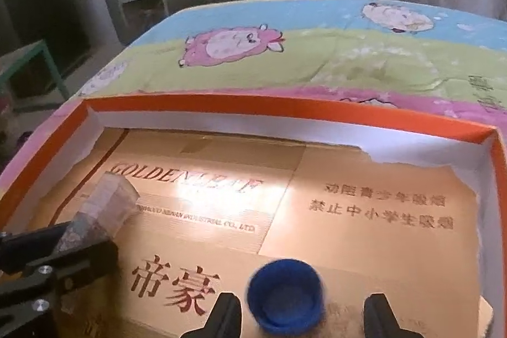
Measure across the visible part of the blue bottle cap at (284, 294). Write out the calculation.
True span ≈ 3.1 cm
Edge pixels: (282, 259), (288, 337)
Span in the image = √((288 − 282)² + (337 − 259)²) = 78 px
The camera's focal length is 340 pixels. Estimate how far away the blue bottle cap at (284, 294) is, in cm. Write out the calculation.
Distance = focal length × true span / span in the image = 340 × 3.1 / 78 = 13.5 cm
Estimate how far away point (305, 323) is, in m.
0.13
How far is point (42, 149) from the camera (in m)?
0.20
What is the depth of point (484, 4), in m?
0.92
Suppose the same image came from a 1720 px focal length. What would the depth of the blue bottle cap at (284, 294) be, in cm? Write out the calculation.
Distance = focal length × true span / span in the image = 1720 × 3.1 / 78 = 68.4 cm
